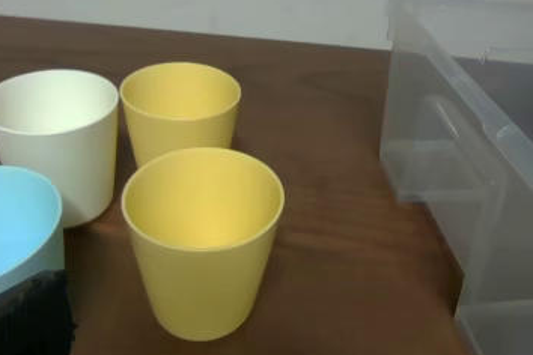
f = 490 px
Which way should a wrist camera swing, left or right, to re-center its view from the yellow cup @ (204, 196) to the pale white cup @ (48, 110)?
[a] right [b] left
b
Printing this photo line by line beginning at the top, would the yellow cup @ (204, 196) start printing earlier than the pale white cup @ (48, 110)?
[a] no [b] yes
a
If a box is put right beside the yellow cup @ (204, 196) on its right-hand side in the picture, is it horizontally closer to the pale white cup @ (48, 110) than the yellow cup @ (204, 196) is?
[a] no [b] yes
a
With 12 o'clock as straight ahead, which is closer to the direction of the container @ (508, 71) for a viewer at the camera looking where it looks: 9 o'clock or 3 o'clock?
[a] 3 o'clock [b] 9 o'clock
a
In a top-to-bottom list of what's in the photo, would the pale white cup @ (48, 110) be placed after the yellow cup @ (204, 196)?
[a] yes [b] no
b
